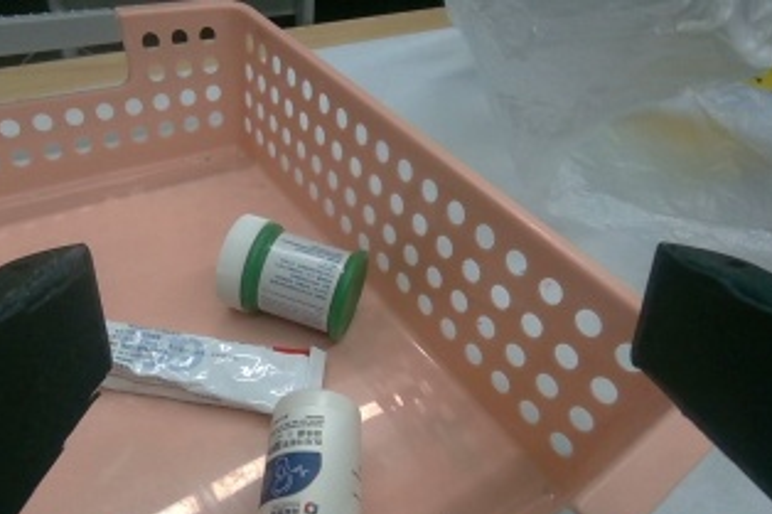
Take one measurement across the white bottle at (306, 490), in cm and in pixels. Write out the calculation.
Physical span ≈ 2.9 cm
Edges: (264, 486), (359, 495)
Span in the image = √((359 - 264)² + (495 - 486)²) = 95 px
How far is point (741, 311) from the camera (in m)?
0.067
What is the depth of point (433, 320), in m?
0.222
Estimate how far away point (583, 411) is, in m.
0.171
